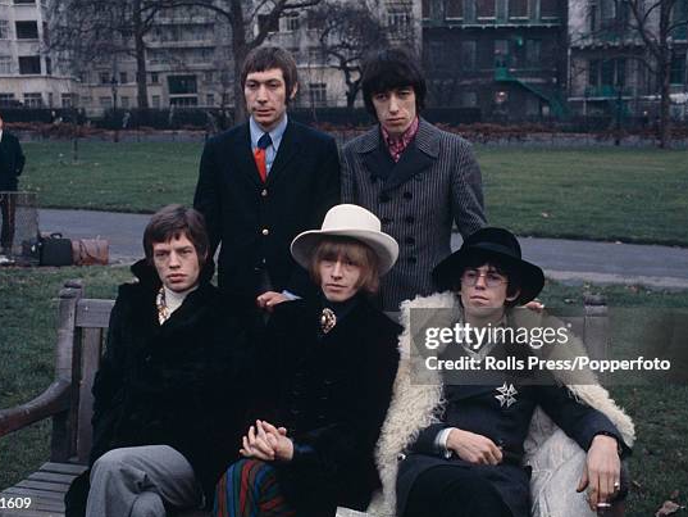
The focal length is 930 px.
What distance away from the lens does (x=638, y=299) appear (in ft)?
31.1

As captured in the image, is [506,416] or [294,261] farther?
[294,261]

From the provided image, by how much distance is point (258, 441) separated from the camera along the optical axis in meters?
3.51

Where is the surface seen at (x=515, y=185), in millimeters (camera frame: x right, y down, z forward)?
(4072, -1732, 22132)

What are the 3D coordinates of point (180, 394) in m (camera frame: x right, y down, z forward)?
(-0.67, 0.56, 3.82)

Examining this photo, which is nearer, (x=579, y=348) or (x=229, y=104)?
(x=579, y=348)

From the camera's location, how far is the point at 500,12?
66.3 meters

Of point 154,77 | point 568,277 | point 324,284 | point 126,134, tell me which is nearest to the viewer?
point 324,284

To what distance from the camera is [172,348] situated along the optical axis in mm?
3887

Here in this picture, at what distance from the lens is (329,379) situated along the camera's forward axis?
3726 mm

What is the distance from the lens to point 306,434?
11.8ft

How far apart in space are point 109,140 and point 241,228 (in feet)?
144

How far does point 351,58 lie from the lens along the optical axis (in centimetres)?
4717

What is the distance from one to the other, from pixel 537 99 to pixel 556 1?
7.19 meters

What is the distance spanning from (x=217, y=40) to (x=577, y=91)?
2659cm

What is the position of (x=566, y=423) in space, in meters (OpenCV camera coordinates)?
(0.84, 0.63, 3.53)

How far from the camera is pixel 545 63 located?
213ft

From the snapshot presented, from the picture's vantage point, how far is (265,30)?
33.0 m

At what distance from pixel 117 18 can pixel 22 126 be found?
19172mm

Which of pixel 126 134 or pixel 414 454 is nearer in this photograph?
pixel 414 454

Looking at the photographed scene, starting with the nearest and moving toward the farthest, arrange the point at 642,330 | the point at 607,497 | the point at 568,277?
the point at 607,497 → the point at 642,330 → the point at 568,277

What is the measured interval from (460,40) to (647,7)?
477 inches

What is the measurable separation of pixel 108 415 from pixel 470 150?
2.09 m
